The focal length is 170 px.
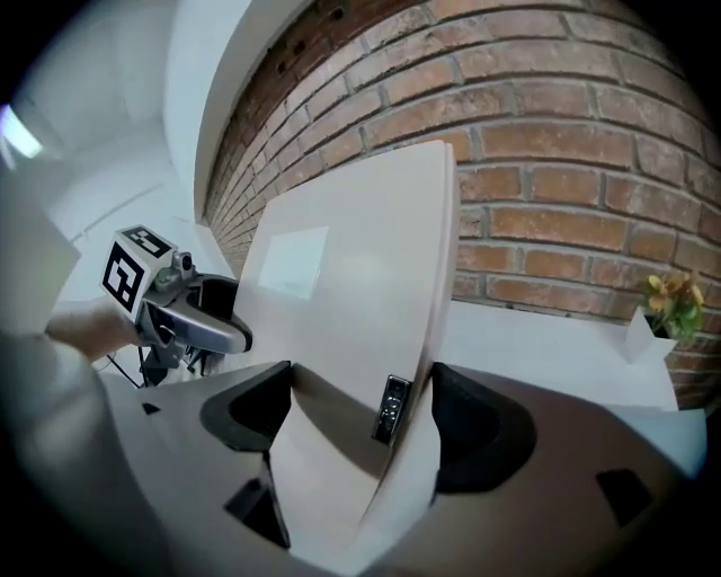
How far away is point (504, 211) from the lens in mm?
197

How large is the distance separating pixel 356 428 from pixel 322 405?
27 mm

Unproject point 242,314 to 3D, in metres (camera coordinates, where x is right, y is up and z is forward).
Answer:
(-0.126, -0.035, 0.158)

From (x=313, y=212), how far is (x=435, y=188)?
0.09m

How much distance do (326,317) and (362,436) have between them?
0.08 metres

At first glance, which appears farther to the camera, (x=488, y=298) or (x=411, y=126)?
(x=488, y=298)

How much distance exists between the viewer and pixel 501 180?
17.7cm

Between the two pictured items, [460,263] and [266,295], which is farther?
[460,263]

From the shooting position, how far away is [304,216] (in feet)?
0.45

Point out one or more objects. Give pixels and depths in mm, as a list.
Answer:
- case (362, 282): 102 mm

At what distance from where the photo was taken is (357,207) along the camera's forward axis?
0.372ft

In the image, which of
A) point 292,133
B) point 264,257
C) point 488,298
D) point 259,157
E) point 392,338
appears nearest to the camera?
point 392,338

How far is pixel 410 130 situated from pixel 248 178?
0.66m

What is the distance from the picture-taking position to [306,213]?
0.447 feet

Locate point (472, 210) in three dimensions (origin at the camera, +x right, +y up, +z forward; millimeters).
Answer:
(172, 111, 225)

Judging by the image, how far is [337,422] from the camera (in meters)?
0.09

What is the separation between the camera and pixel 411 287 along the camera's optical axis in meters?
0.09

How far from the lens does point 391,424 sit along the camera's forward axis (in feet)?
0.25
